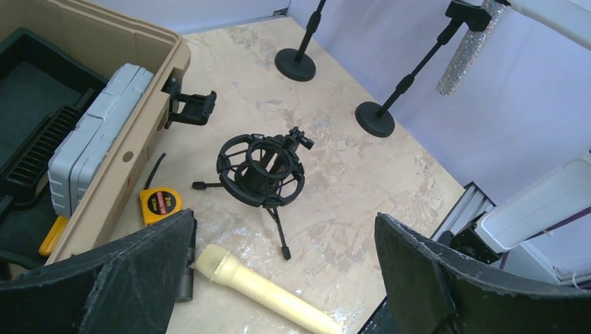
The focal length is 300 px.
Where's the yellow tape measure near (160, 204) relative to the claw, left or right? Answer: left
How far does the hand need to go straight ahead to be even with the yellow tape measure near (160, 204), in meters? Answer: roughly 0.178 m
